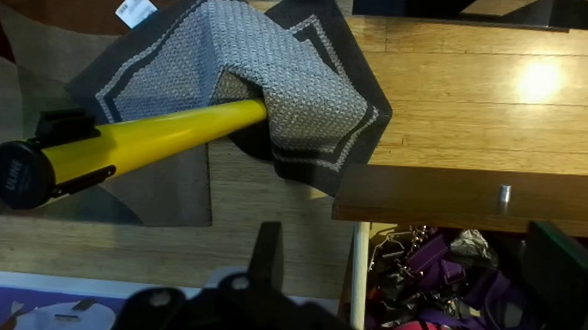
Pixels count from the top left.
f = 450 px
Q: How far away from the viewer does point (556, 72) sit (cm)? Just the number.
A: 126.5
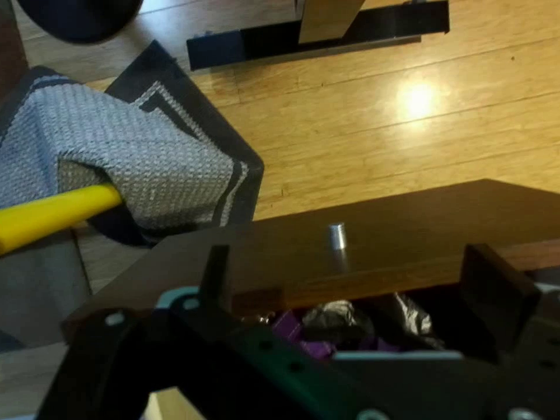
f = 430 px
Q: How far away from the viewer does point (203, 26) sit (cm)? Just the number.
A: 116.2
